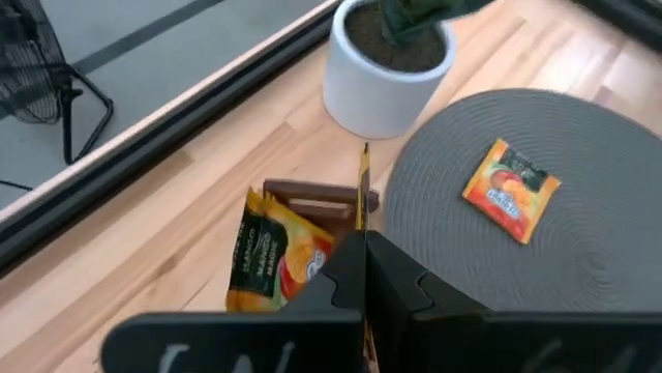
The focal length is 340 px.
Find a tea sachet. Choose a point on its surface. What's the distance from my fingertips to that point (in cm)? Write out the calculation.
Where the fingertips would meet: at (364, 248), depth ≈ 11.0 cm
Tea sachet: at (509, 191), depth ≈ 28.5 cm
Forward = object depth - fingertip depth = 28.5 - 11.0 = 17.5 cm
Right of the fingertips ≈ 14.0 cm
Down from the fingertips ≈ -1.8 cm
Distance = √(forward² + right² + down²) = √(17.5² + 14.0² + (-1.8)²) = 22.5 cm
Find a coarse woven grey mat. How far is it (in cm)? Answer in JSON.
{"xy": [579, 258], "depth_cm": 27.5}
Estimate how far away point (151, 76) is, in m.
1.266
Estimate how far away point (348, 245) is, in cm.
9.2
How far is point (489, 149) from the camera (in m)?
0.309
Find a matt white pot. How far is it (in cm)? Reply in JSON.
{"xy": [383, 77], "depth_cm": 23.1}
